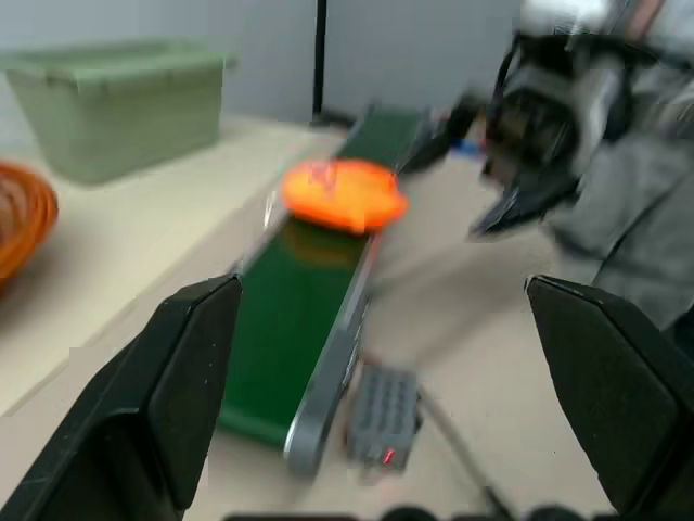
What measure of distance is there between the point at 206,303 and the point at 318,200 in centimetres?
27.0

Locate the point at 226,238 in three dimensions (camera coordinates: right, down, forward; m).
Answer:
(-0.122, -0.023, 0.444)

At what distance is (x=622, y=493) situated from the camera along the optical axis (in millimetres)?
68

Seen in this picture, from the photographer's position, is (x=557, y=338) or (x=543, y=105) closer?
(x=557, y=338)

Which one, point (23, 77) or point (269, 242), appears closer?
point (269, 242)

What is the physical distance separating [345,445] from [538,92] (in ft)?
0.75

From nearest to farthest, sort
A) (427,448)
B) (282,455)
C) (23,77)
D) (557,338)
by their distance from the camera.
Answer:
(557,338), (282,455), (427,448), (23,77)

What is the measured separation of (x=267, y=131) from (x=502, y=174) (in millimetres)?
552

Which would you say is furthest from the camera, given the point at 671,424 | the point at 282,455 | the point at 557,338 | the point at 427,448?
the point at 427,448

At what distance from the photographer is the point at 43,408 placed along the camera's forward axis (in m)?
0.27

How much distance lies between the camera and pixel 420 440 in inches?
10.73

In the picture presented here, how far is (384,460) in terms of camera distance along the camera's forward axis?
24.0 centimetres

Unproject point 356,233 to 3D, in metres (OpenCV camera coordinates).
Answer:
(0.009, -0.021, 0.343)

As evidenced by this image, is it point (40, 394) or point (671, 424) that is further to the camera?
point (40, 394)

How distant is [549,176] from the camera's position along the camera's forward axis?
218 millimetres

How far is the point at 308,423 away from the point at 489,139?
193 mm

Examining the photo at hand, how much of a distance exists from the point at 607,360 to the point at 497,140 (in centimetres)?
20.8

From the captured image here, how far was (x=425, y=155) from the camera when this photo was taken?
0.30m

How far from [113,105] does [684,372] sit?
0.59 meters

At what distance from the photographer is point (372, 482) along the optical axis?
0.25 meters

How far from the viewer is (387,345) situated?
1.092 feet

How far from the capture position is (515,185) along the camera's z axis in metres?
0.23

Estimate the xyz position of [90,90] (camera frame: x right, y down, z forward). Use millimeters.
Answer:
(-285, -191, 478)
